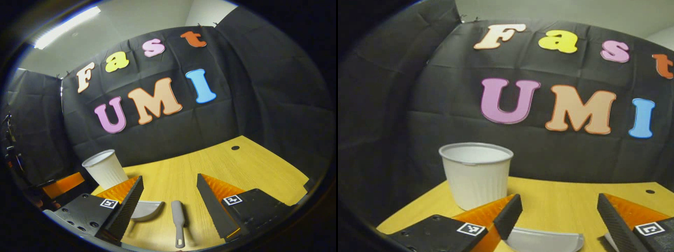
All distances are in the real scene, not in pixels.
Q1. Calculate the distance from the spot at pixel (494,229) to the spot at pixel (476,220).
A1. Around 1.4 centimetres.

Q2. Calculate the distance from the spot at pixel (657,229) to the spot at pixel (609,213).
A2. Around 4.5 centimetres.

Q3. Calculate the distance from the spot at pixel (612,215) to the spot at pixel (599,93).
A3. Around 62.7 centimetres.

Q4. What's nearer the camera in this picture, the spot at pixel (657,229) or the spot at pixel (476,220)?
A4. The spot at pixel (657,229).

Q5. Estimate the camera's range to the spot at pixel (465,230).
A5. Around 7.3 centimetres.

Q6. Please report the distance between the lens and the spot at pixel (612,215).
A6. Around 7.5 centimetres.

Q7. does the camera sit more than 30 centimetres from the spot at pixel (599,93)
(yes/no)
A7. Yes.

